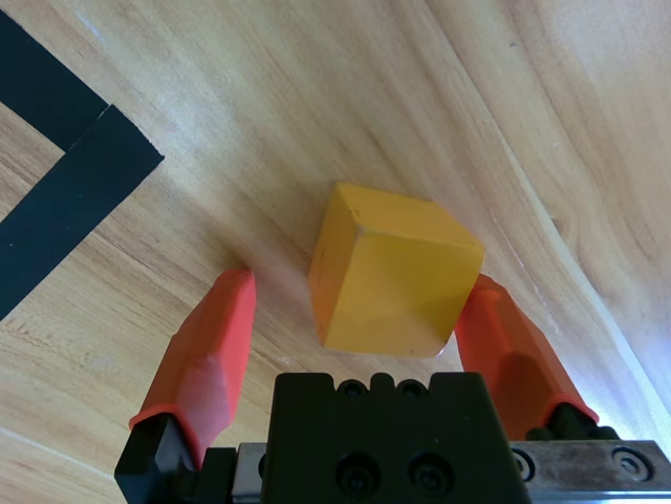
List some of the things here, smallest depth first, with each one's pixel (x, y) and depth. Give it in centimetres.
- yellow cube: [395, 274]; 11.0 cm
- black tape strip: [34, 84]; 11.1 cm
- black tape strip: [105, 165]; 12.4 cm

